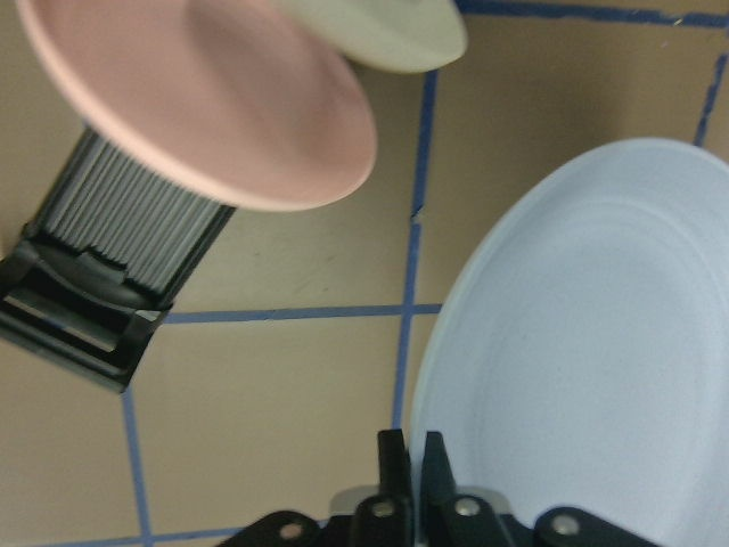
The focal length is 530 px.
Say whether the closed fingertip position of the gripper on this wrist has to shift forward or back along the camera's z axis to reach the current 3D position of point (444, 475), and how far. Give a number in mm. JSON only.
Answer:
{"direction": "back", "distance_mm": 30}

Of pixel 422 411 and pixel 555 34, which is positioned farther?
pixel 555 34

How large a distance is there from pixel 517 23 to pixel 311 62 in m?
0.160

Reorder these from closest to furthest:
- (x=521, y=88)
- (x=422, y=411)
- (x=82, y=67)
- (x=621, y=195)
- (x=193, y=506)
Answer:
(x=422, y=411) < (x=621, y=195) < (x=82, y=67) < (x=521, y=88) < (x=193, y=506)

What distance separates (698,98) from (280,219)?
35.7 centimetres

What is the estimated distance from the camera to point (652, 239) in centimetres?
19.8

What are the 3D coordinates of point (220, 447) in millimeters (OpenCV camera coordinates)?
(-138, 161, 494)

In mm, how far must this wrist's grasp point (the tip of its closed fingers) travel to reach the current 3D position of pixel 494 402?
44

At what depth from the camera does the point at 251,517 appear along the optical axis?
1.754ft

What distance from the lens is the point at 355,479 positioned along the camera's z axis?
53.7cm

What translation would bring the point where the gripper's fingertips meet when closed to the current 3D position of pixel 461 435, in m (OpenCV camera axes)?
(0.020, -0.002, 0.022)

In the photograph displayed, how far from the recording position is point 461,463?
0.605 feet

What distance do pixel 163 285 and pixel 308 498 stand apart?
0.902 feet

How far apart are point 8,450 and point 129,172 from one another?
0.283 meters

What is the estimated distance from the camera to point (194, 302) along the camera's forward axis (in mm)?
433

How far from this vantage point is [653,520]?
0.226 m

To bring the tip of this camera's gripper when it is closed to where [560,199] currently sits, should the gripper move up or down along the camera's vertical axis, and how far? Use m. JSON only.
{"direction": "up", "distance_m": 0.082}

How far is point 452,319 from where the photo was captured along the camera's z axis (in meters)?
0.161

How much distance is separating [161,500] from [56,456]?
104 mm

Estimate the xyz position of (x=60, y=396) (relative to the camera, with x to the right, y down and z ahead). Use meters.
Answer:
(-0.260, 0.102, 0.447)

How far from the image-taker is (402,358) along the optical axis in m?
0.488

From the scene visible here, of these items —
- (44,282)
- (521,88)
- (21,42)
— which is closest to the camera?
(21,42)

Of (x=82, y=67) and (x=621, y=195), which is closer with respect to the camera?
(x=621, y=195)

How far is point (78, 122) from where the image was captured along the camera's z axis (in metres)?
0.365

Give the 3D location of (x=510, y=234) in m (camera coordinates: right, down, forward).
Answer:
(0.045, -0.013, 0.165)

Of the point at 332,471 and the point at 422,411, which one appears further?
the point at 332,471

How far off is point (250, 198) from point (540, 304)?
13.7 centimetres
